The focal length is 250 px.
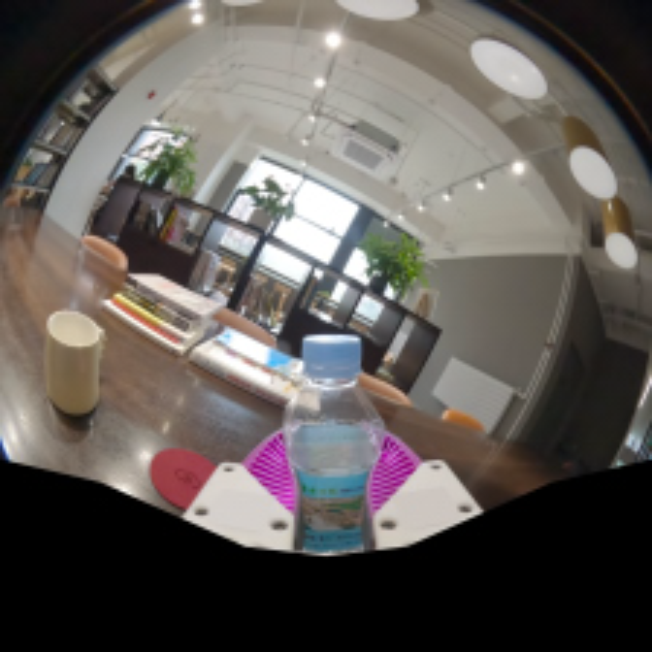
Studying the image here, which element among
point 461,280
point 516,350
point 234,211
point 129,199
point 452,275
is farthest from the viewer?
point 234,211

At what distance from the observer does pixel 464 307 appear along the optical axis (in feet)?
13.689

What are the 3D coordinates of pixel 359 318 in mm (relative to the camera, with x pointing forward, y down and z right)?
(6174, -161, 797)

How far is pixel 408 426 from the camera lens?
0.725m

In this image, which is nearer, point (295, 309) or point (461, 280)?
point (295, 309)

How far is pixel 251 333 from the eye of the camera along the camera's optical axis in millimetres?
896

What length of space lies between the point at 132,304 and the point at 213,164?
20.011ft

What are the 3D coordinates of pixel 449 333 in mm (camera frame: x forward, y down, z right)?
(4285, 145, 2249)

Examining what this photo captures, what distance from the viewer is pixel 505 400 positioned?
2.490m

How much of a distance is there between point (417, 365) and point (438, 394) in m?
2.210

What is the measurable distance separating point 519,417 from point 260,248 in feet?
10.527

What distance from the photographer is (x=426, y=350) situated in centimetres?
197.9

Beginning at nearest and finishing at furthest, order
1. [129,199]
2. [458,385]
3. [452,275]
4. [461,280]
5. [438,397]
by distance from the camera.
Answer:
[129,199], [458,385], [438,397], [461,280], [452,275]

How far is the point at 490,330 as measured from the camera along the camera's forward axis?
10.967ft

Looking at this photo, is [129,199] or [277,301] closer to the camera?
[129,199]

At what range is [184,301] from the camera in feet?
1.774

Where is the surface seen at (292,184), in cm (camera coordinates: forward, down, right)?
(589.4, -366.6, -89.2)

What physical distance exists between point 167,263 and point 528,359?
390.8 cm

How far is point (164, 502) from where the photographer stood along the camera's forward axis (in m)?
0.152

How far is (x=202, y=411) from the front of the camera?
1.088 feet

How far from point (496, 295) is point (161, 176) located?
15.175 feet

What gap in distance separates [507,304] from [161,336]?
4.147 meters

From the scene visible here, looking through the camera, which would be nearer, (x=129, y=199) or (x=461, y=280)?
(x=129, y=199)
